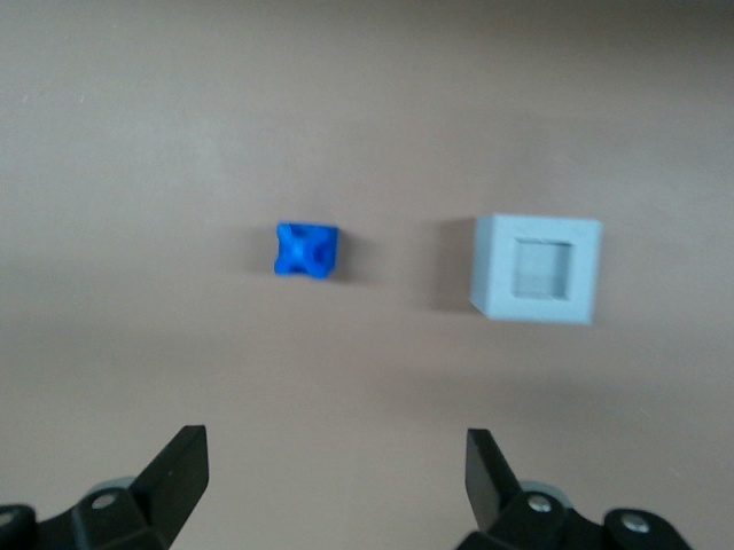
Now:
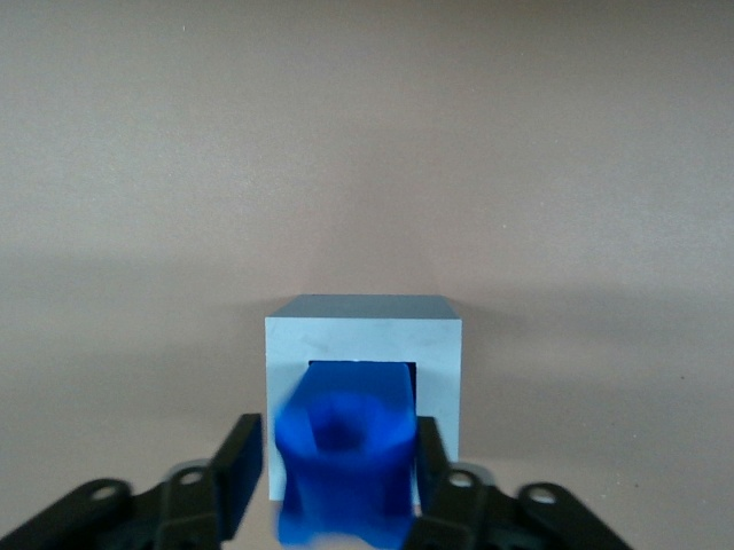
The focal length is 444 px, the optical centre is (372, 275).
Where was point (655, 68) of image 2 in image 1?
[704, 86]
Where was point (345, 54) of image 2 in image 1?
[517, 69]
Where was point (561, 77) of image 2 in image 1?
[646, 89]
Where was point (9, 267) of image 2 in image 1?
[294, 192]
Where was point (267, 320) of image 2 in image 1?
[497, 217]
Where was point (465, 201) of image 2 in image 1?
[583, 163]
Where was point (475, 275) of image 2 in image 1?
[586, 209]
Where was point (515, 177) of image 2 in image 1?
[614, 149]
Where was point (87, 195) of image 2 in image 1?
[348, 148]
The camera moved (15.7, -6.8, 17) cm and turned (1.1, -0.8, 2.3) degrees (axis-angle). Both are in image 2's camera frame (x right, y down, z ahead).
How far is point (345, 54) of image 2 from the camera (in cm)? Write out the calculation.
Same point in image 1: (517, 69)
Lens distortion: small
Without the rotation = (517, 69) rotated by (-1.1, 0.8, -2.3) degrees = (514, 73)
Shift in x = 514 − 345 = 169 px
Pixels from centre = 514 − 372 = 142 px
Depth = (focal length × move right − pixels from centre × move ahead) ÷ shift = (444 × 15.7 − 142 × 17) ÷ 169 = (6970.8 − 2414) ÷ 169 = 4556.8 ÷ 169 = 27.0 cm
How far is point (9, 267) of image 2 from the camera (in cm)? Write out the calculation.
Same point in image 1: (294, 192)
Lens distortion: small
Without the rotation = (294, 192) rotated by (-1.1, 0.8, -2.3) degrees = (298, 204)
Shift in x = 298 − 9 = 289 px
Pixels from centre = 298 − 372 = -74 px
Depth = (focal length × move right − pixels from centre × move ahead) ÷ shift = (444 × 15.7 − (-74) × 17) ÷ 289 = (6970.8 − (-1258)) ÷ 289 = 8228.8 ÷ 289 = 28.5 cm
